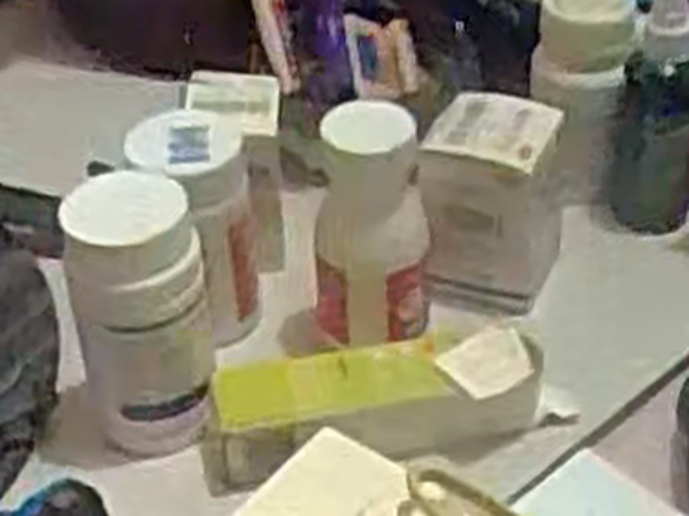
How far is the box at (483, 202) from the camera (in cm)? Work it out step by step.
Edge pixels: (492, 92), (489, 311)
Actual size ≈ 9.9 cm
Size in the image = √((492 − 489)² + (311 − 92)²) = 219 px
Focal length ≈ 1440 px
Depth = focal length × actual size ÷ size in the image = 1440 × 9.9 ÷ 219 = 65.1 cm
